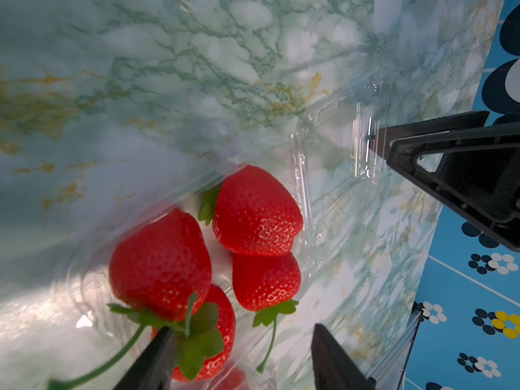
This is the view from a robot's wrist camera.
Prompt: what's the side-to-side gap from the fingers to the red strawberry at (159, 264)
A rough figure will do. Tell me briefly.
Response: 3 cm left to line up with the red strawberry at (159, 264).

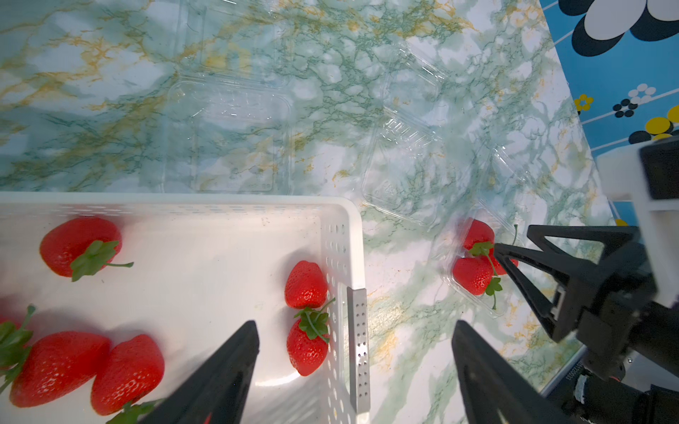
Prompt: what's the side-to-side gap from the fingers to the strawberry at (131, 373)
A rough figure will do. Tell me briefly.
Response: 16 cm left to line up with the strawberry at (131, 373).

